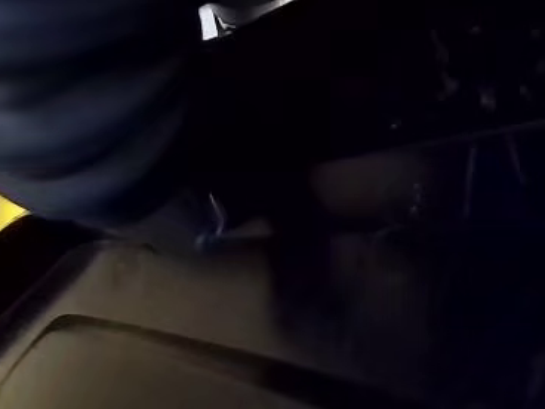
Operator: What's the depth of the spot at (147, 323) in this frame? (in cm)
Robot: 9.5
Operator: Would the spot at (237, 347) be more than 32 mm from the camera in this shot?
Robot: yes
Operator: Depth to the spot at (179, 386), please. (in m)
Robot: 0.078
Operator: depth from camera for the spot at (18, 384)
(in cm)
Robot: 10.5
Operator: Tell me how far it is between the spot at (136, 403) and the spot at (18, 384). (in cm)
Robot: 4.0
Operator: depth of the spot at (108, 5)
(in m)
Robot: 0.064
